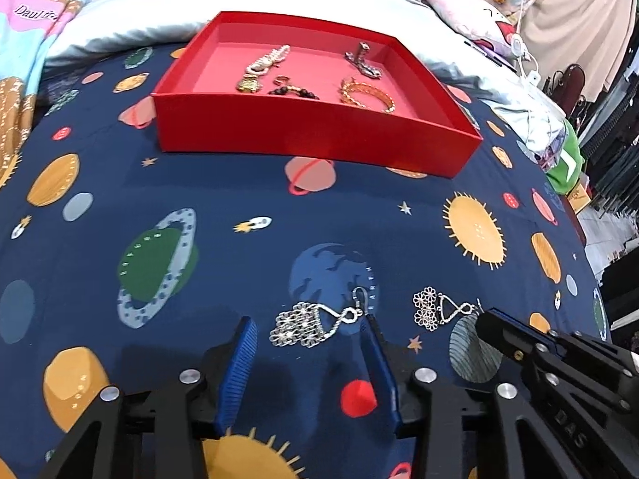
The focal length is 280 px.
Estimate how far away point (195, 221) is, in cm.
15.6
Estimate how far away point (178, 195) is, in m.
0.163
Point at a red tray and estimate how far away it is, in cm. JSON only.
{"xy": [203, 113], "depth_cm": 15.3}
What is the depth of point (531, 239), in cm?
21.4
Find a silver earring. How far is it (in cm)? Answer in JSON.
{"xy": [297, 326], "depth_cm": 13.9}
